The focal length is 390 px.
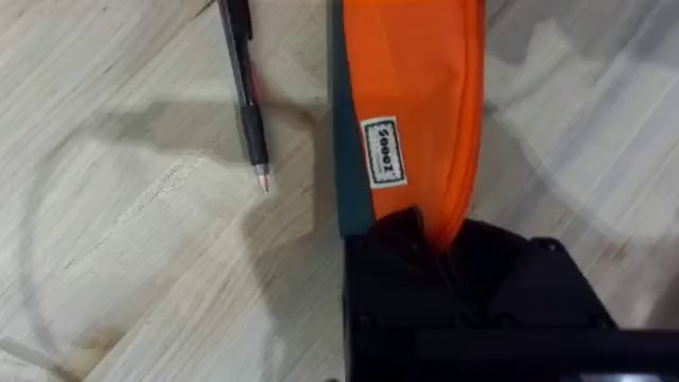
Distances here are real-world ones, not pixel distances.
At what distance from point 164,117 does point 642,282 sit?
0.378m

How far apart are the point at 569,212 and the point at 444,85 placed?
0.620 feet

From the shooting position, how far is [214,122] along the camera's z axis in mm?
225

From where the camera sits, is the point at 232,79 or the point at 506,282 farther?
the point at 232,79

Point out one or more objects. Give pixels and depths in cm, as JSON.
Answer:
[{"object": "fabric", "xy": [435, 229], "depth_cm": 17.2}]

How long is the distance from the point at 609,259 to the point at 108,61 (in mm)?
373

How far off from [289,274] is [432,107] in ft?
0.433

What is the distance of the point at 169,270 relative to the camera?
0.729ft

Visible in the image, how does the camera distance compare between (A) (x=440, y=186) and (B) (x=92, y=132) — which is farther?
(B) (x=92, y=132)

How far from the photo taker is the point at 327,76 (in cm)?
24.1

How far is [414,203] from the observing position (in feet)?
0.594

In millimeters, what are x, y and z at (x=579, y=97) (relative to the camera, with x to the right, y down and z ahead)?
(183, -74, 291)

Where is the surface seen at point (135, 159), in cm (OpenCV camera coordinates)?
(-11.2, -2.0, 21.5)

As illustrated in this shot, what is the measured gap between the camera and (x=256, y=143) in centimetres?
22.3

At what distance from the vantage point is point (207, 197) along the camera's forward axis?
0.741ft

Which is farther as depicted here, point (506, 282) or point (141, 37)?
point (141, 37)

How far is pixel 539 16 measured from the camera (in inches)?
10.99

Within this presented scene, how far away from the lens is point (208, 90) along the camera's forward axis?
0.734ft
